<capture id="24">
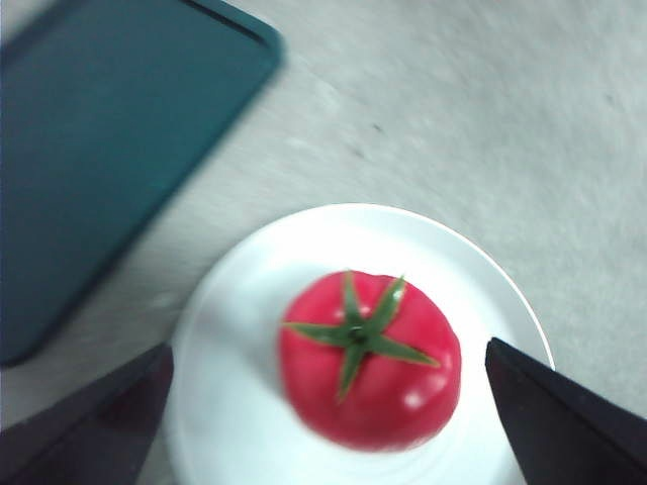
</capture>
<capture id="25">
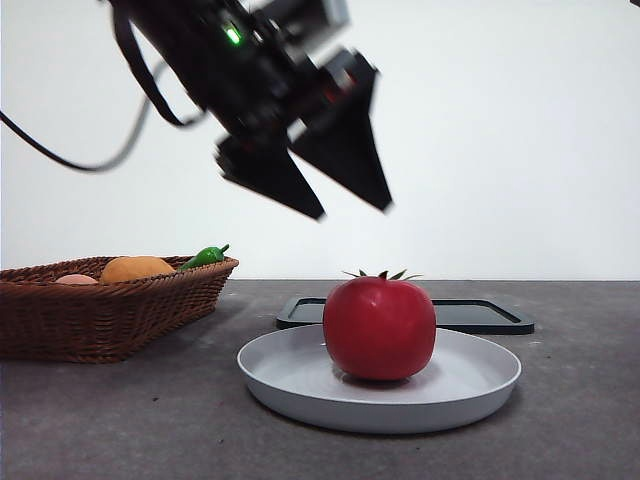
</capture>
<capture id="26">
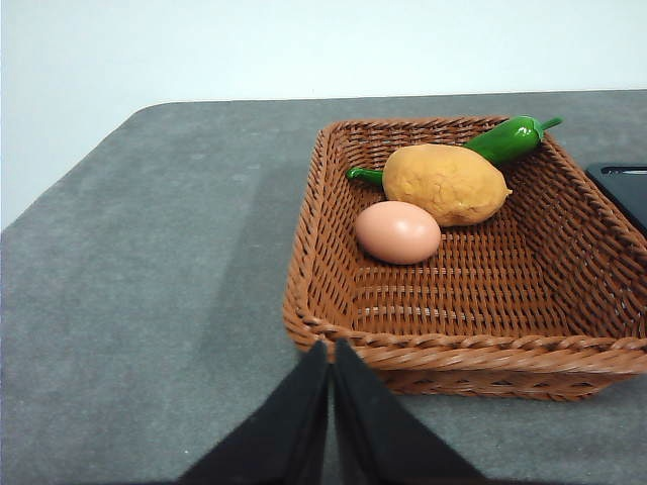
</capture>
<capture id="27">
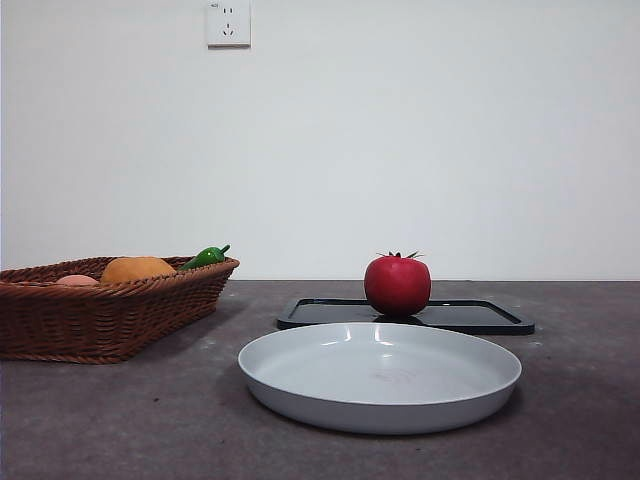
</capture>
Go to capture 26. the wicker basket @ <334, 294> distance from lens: 27.0 centimeters
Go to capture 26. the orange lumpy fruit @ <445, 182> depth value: 32.9 centimeters
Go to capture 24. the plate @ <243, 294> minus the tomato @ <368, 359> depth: 7.2 centimeters
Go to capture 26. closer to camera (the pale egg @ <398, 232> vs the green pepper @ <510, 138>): the pale egg
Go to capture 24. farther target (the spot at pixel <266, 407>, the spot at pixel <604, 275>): the spot at pixel <604, 275>
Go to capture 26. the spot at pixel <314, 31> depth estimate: 64.9 centimeters
